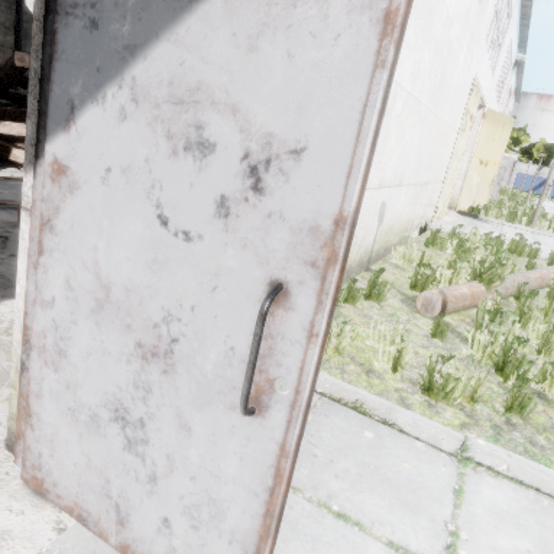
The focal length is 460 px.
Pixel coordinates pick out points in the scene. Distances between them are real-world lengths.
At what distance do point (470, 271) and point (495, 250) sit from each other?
3.50 m

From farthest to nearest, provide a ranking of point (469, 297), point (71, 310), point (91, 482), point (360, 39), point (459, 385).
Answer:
point (469, 297), point (459, 385), point (91, 482), point (71, 310), point (360, 39)

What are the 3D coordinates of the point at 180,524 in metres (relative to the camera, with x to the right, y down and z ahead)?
(-0.35, 0.87, 1.71)

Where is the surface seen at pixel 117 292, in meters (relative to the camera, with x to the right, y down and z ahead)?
(-0.56, 0.05, 1.63)

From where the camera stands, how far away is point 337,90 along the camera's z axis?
115cm

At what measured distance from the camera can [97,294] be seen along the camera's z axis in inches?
66.1

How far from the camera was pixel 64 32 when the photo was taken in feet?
4.97

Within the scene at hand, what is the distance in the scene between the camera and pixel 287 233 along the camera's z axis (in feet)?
4.25

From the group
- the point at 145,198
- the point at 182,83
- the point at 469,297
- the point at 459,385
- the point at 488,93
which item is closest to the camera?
the point at 182,83

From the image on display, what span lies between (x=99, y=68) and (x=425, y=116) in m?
7.17

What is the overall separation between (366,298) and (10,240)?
406 centimetres

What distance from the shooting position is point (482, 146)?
17.1 metres

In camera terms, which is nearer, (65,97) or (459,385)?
(65,97)

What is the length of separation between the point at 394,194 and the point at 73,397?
632 cm

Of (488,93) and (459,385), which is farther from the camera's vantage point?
(488,93)

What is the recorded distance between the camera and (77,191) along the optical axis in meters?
1.63

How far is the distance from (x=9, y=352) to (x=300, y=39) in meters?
2.78

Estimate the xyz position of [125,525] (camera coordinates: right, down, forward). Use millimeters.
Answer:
(-587, 952, 1850)

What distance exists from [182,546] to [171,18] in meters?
1.77

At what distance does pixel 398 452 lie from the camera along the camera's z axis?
9.96 ft

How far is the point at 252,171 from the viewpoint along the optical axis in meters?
1.30

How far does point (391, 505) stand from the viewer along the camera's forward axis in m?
2.59
